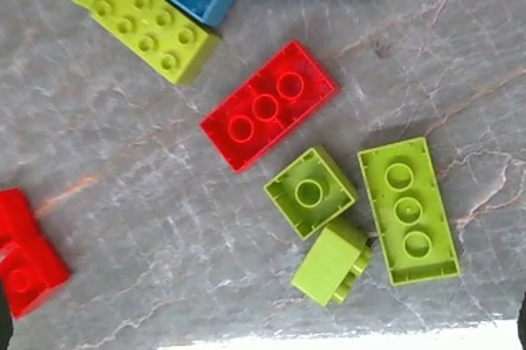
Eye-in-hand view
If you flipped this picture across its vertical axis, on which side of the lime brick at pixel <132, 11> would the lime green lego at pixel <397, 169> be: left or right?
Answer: left
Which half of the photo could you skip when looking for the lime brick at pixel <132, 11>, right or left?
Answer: right
